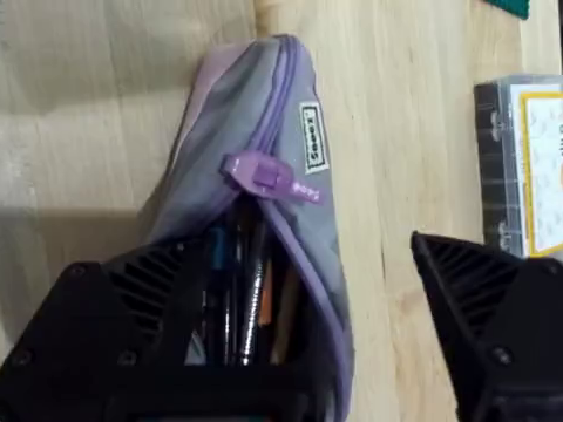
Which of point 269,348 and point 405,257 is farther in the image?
point 405,257

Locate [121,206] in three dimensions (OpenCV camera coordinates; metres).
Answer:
(-0.088, -0.002, 0.245)

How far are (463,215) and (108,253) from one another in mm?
310

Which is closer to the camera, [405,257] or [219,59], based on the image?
[219,59]

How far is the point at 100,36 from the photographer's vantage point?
9.30 inches

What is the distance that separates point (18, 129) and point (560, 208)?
458mm

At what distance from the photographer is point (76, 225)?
0.768 feet

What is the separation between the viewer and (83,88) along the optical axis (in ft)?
0.766

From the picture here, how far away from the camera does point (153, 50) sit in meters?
0.250

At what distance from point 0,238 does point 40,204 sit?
2.3 centimetres

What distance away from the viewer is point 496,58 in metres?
0.418

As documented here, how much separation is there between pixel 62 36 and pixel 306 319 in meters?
0.206

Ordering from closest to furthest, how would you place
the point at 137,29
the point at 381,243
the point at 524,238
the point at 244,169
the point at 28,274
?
1. the point at 244,169
2. the point at 28,274
3. the point at 137,29
4. the point at 381,243
5. the point at 524,238

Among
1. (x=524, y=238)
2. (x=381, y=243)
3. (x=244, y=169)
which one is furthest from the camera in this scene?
(x=524, y=238)

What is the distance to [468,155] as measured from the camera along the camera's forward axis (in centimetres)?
39.9

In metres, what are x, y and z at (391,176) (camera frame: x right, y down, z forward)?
(0.090, -0.029, 0.348)

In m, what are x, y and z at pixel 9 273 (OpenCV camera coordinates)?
(-0.133, 0.031, 0.220)

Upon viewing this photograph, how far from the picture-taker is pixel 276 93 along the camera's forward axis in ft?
0.687

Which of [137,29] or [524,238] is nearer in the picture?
[137,29]

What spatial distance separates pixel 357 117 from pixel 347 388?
0.640 ft

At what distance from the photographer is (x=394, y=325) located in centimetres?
35.5

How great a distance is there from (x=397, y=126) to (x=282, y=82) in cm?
16.7

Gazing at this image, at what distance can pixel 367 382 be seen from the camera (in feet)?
1.119
